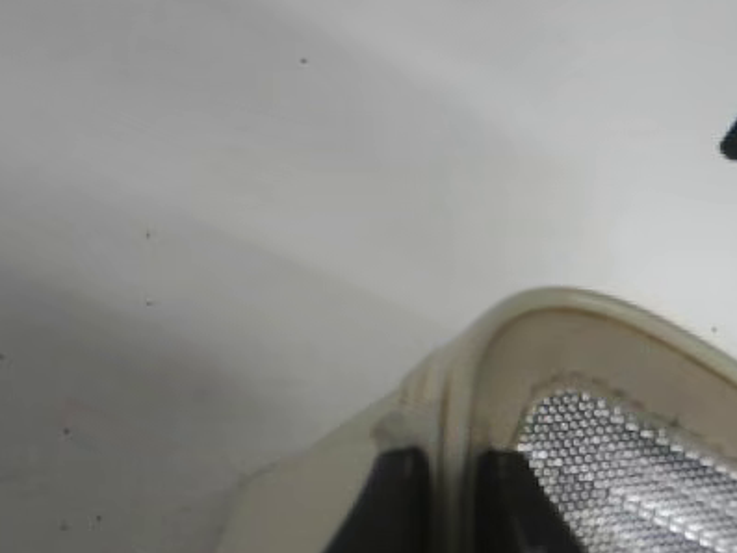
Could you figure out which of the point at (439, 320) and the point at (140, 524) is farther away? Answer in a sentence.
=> Between the point at (439, 320) and the point at (140, 524), the one lying at greater depth is the point at (439, 320).
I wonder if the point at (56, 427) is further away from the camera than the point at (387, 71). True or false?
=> false
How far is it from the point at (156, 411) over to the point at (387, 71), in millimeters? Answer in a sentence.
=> The distance from the point at (156, 411) to the point at (387, 71) is 129 millimeters.
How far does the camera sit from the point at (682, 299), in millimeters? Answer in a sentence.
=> The point at (682, 299) is at a depth of 297 millimeters.
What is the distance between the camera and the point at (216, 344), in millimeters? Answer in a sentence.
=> Relative to the camera, the point at (216, 344) sits at a depth of 253 millimeters.
